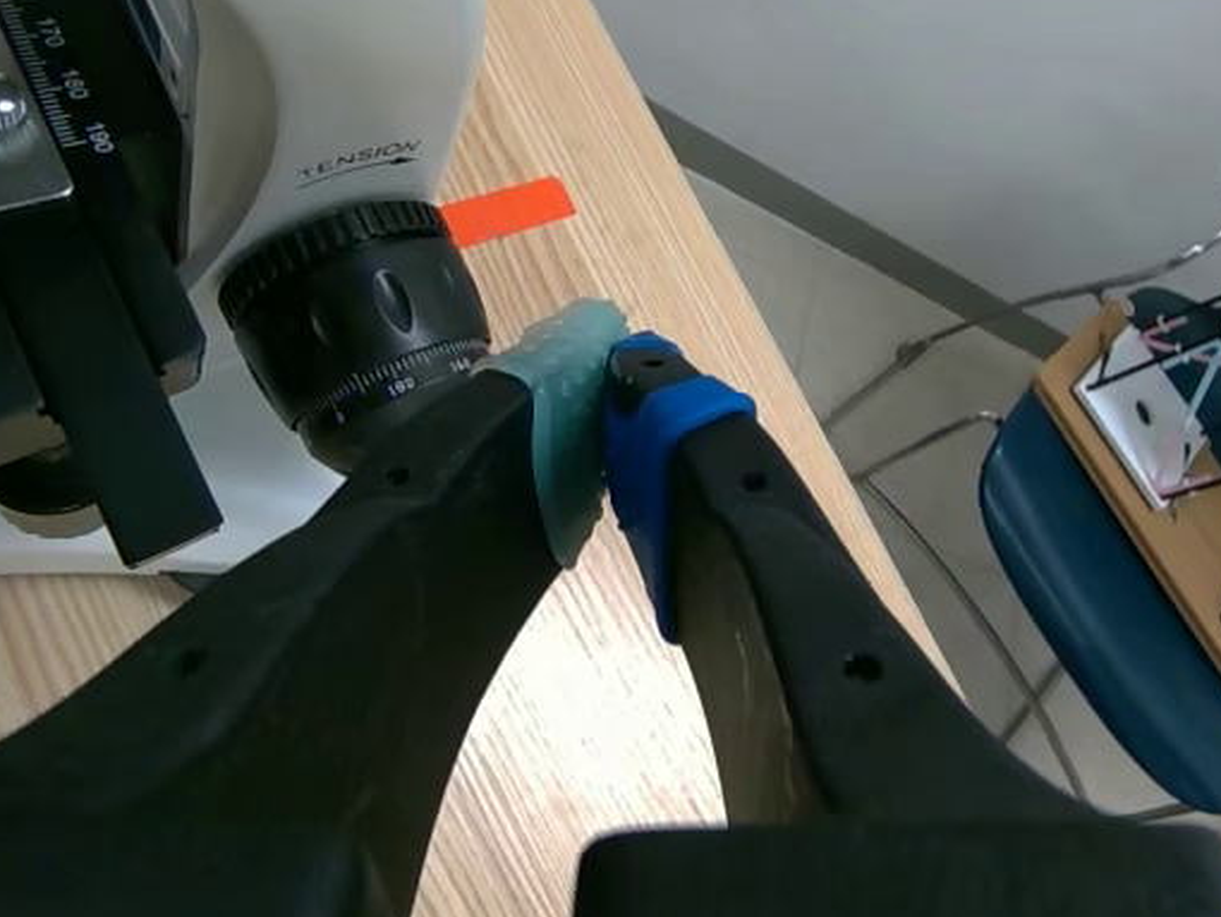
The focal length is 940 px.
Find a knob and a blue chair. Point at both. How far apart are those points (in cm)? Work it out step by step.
Knob: pixel (367, 341), depth ≈ 20.3 cm
Blue chair: pixel (1112, 597), depth ≈ 92.0 cm
Gap across the image ≈ 54.4 cm
Depth gap = 92.0 − 20.3 = 71.7 cm
Straight-line distance = √(gap across the image² + depth gap²) = √(54.4² + 71.7²) = 90.0 cm
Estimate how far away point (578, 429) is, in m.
0.118
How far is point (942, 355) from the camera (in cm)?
160.3
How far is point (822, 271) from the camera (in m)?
1.538
